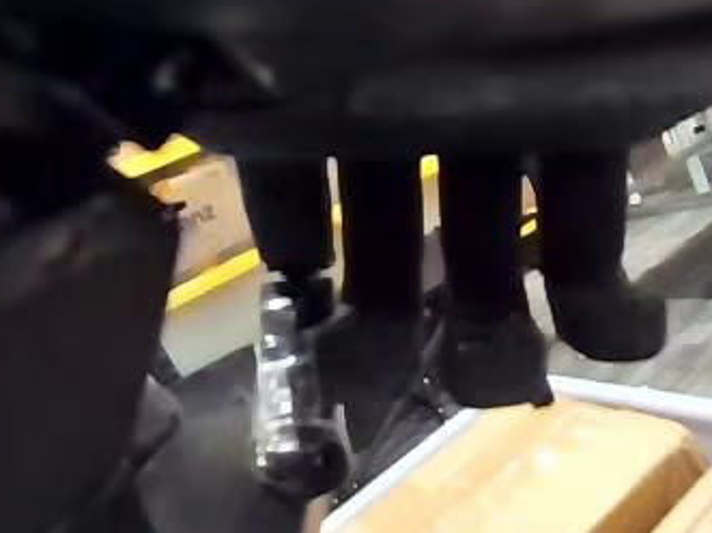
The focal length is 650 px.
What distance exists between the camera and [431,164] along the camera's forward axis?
0.119m

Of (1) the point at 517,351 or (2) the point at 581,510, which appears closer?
(1) the point at 517,351

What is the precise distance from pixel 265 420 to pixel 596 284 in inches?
2.47

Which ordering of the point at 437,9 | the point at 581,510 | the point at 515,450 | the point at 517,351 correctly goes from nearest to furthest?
the point at 437,9 < the point at 517,351 < the point at 581,510 < the point at 515,450

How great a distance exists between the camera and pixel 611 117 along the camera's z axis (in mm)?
69

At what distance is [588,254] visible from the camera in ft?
0.368

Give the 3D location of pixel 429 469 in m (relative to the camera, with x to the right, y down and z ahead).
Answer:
(0.049, 0.134, 0.417)

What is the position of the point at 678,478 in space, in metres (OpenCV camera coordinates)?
(0.160, 0.105, 0.312)

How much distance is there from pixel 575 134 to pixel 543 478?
0.314 metres

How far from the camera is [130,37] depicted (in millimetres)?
52

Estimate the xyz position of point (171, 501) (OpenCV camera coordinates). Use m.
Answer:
(-0.025, 0.032, 0.086)

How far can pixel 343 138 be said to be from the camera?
0.070 meters

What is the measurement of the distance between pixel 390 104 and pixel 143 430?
57 millimetres

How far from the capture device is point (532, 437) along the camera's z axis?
0.390 meters

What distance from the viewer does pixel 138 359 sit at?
0.220 ft

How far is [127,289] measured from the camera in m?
0.061

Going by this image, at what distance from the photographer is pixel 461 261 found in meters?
0.108

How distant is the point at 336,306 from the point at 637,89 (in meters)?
0.060

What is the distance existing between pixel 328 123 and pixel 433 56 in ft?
0.050

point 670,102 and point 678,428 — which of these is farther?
point 678,428

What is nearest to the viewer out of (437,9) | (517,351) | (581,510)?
(437,9)

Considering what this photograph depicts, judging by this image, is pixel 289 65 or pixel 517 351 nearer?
pixel 289 65

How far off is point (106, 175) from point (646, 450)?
33.3 centimetres
